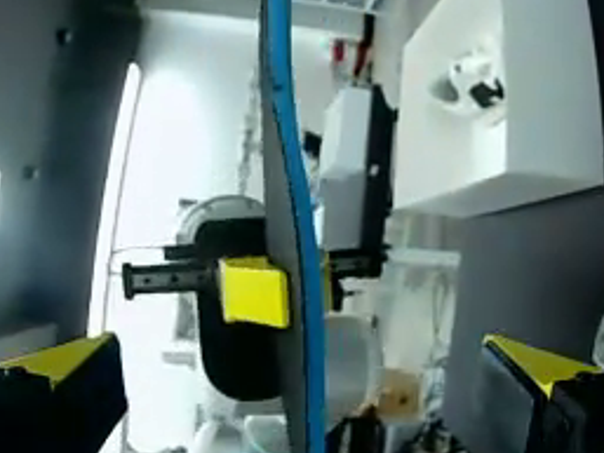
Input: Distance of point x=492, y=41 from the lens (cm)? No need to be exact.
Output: 62 centimeters.
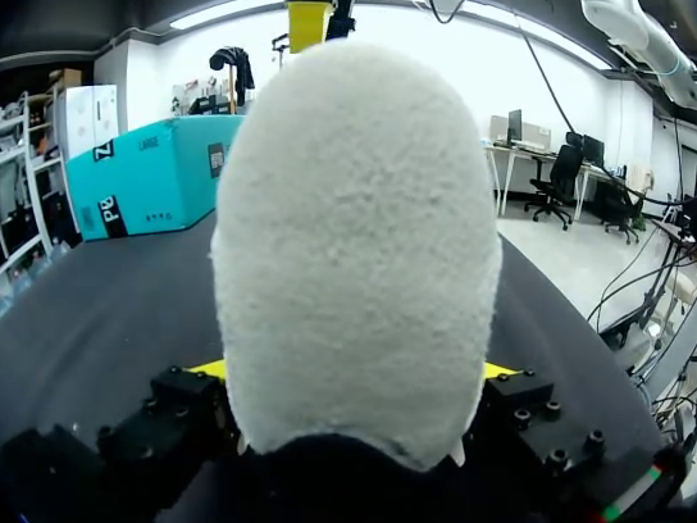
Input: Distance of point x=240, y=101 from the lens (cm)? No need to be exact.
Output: 219 centimeters.
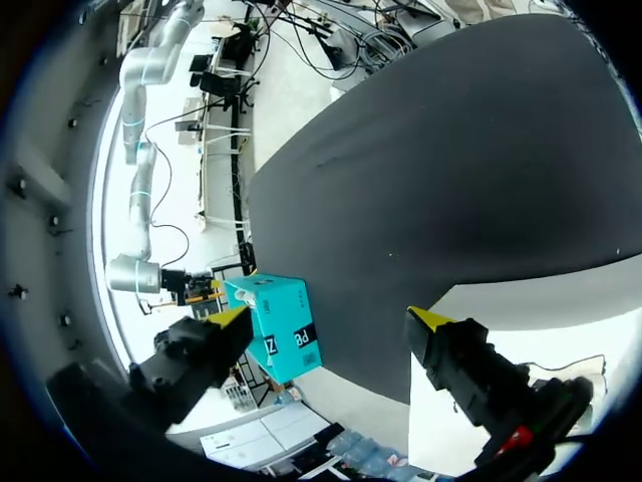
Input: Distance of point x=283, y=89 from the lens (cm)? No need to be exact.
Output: 201 centimeters.
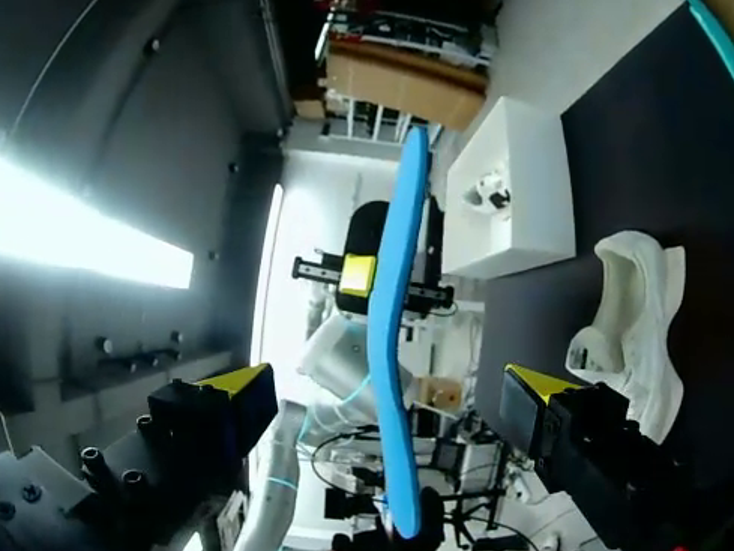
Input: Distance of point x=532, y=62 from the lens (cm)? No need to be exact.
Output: 183 centimeters.
